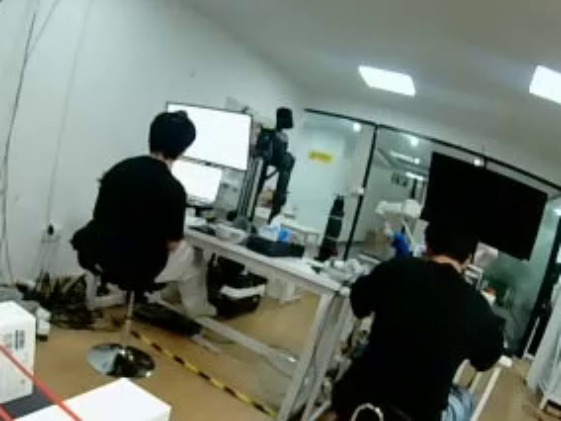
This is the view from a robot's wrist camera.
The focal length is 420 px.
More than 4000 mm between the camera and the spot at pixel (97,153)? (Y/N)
N
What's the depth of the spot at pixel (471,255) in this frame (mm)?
1440
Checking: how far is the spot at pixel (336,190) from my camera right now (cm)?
581.1
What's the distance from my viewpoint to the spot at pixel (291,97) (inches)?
230.7
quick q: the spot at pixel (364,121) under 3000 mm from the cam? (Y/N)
N
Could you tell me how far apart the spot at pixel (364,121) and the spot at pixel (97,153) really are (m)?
3.848
